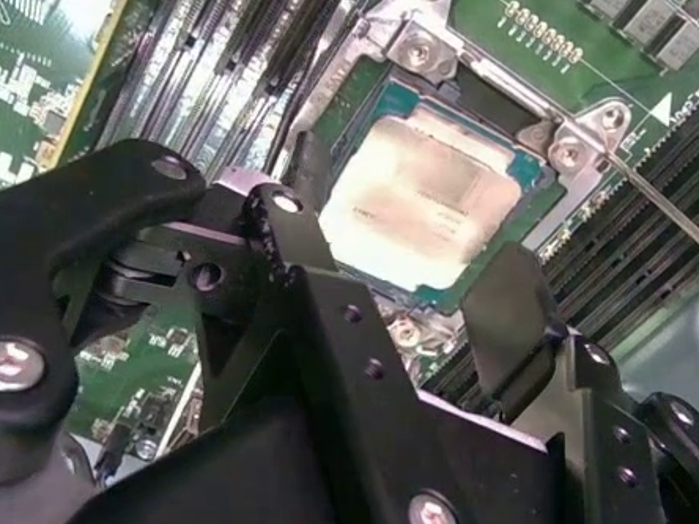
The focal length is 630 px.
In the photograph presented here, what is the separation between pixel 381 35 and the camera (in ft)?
0.47

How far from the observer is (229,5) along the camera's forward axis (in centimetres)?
14.0

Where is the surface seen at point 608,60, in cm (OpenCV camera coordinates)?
(6.2, -4.8, 14.6)

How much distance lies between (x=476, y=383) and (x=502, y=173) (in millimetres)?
77

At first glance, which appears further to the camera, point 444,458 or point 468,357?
point 468,357

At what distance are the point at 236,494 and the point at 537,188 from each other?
0.400 ft

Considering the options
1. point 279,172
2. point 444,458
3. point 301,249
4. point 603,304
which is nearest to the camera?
point 444,458

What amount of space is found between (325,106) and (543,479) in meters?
0.10

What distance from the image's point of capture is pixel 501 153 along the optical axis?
154 mm

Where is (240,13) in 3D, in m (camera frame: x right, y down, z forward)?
(-0.025, -0.056, 0.141)

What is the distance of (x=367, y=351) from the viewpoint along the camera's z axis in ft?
0.27

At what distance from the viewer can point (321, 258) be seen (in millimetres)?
103

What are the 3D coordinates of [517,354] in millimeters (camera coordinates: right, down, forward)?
(34, 19, 127)

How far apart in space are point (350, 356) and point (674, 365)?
144mm

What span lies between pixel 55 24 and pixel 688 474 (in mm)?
159

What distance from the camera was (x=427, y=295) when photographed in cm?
17.8

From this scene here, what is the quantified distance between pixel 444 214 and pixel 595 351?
5.5cm

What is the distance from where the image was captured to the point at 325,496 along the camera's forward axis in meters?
0.07

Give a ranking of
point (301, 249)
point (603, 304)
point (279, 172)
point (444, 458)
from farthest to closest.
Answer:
point (603, 304)
point (279, 172)
point (301, 249)
point (444, 458)

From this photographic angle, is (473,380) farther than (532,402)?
Yes

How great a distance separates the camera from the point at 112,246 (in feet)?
0.29

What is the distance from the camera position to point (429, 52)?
139 mm

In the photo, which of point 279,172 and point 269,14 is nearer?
point 269,14
